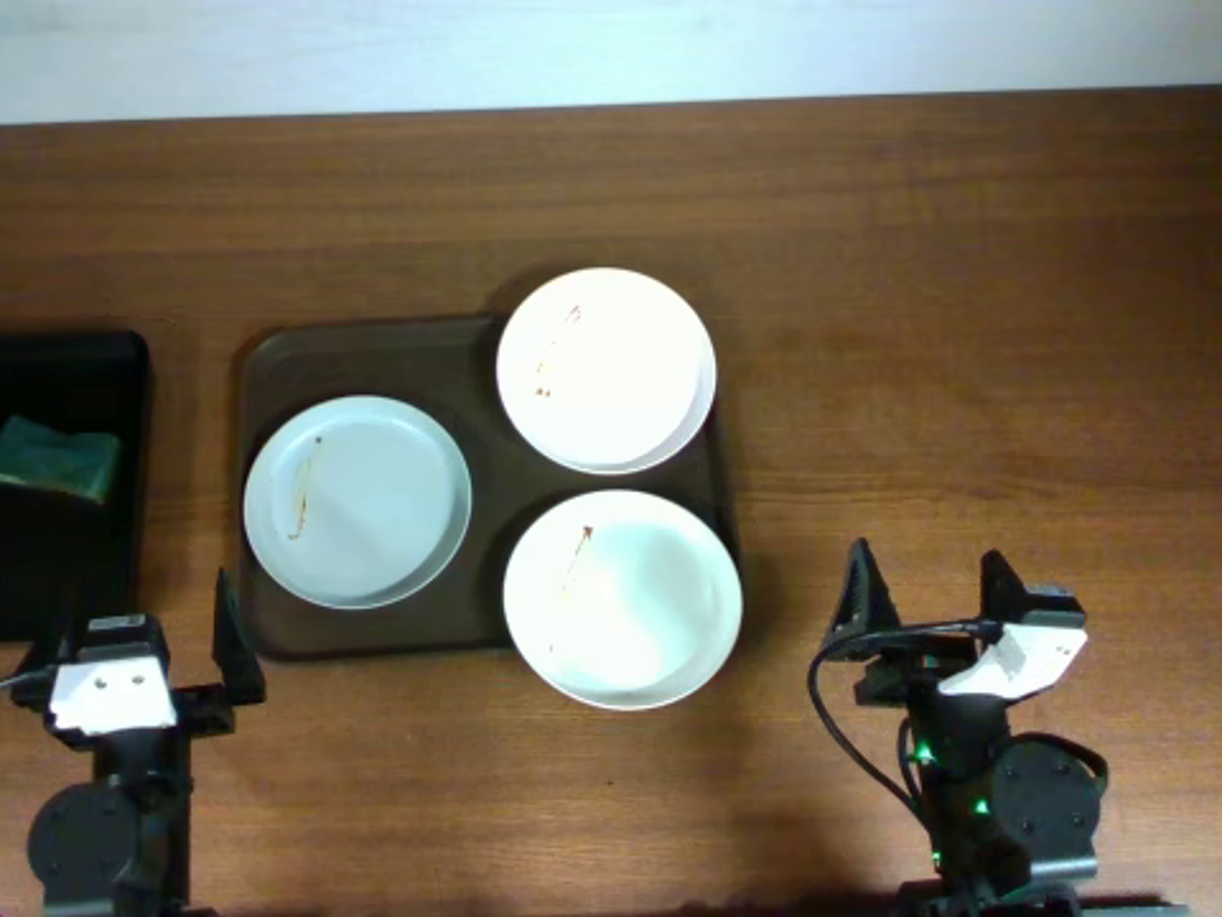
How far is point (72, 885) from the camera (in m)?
0.582
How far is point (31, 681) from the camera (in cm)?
69.9
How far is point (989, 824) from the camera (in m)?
0.614
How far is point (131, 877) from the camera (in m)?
0.604
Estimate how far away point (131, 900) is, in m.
0.606
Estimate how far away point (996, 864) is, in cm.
62.8
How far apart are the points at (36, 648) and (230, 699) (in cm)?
12.3
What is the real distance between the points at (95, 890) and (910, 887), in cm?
48.0
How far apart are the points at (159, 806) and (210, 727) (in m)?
0.069
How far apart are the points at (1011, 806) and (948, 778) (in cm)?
8.5
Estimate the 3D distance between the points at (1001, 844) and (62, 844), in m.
0.490
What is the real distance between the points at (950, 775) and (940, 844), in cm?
4.1
